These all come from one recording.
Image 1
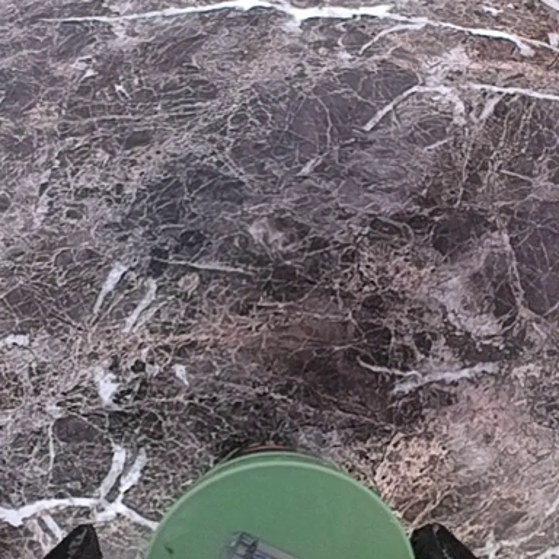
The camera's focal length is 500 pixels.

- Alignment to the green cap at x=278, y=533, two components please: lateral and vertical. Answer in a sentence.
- The move is 0.1 inches to the right and 0.5 inches up.
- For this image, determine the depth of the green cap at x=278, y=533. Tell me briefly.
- Estimated at 3.3 inches.
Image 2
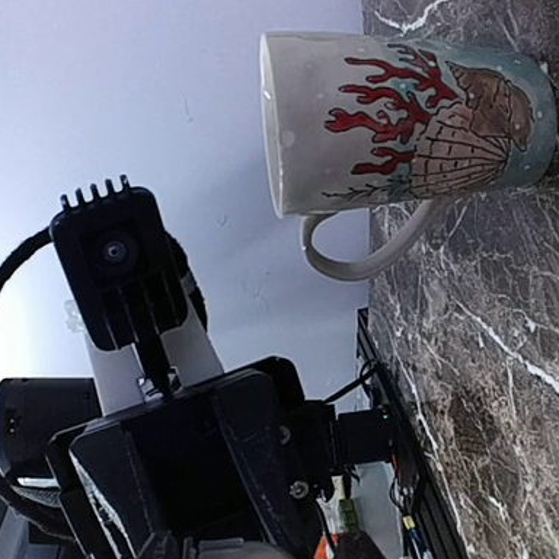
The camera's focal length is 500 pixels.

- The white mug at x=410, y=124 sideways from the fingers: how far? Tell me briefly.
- Best guess: 2.5 inches to the right.
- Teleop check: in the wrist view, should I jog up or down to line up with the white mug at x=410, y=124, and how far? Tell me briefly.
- Around 2.8 inches up, I think.
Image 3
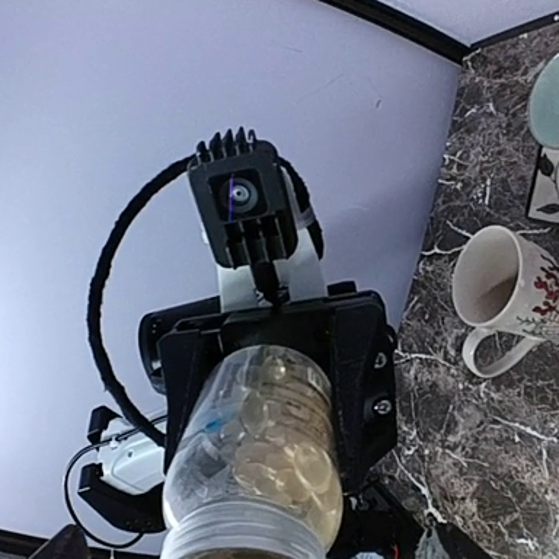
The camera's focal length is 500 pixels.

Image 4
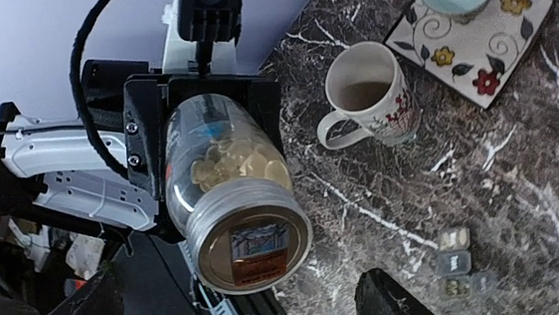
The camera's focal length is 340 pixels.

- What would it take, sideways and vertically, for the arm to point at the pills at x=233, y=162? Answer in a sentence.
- The offset is 0.1 inches to the left and 0.8 inches up.
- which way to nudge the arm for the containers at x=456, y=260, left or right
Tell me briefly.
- Right!
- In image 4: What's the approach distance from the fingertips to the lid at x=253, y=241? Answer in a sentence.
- I'd say 0.4 inches.
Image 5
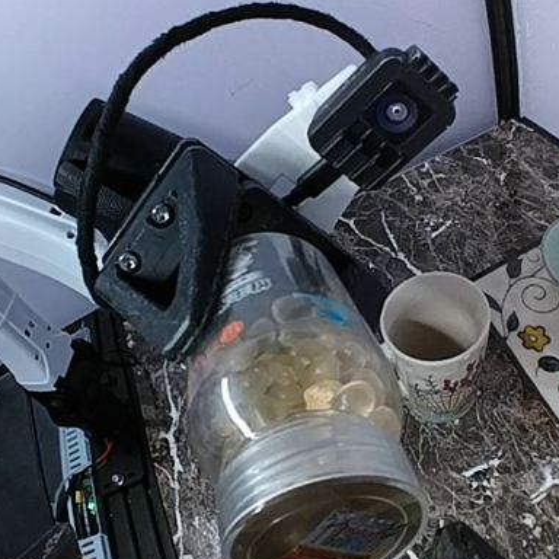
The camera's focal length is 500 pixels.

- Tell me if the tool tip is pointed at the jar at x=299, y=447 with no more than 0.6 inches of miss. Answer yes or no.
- no
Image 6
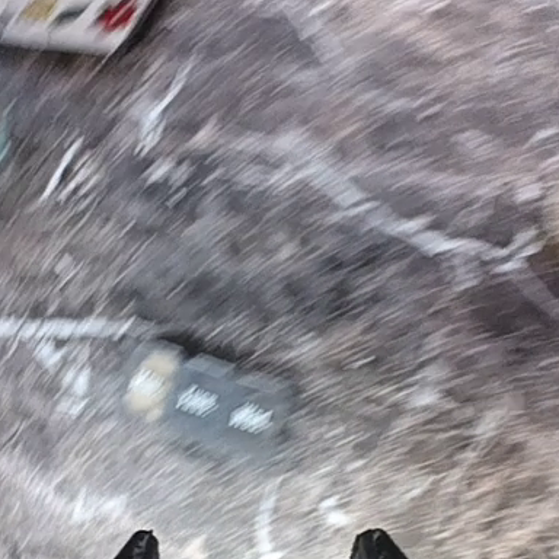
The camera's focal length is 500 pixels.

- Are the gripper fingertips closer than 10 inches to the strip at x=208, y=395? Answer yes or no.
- yes
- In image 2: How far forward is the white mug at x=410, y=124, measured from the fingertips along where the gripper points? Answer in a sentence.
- It's 5.7 inches.
